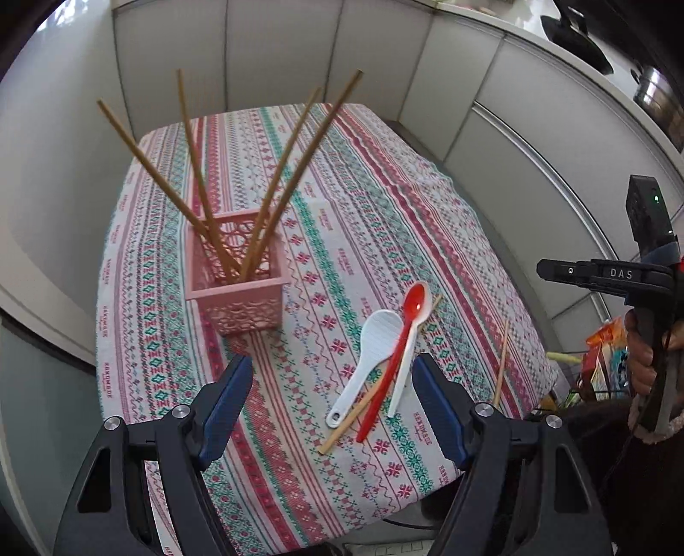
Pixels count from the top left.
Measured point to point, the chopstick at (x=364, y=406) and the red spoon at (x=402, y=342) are 0.080m apart.
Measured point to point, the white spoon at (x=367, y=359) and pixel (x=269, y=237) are 0.156m apart.
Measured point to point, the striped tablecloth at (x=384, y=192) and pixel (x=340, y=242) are 0.137m apart.
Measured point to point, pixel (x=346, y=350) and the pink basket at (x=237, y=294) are 0.136m apart.
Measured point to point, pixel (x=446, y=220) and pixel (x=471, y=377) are 0.257m apart.
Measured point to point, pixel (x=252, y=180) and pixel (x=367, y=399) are 0.354m apart.
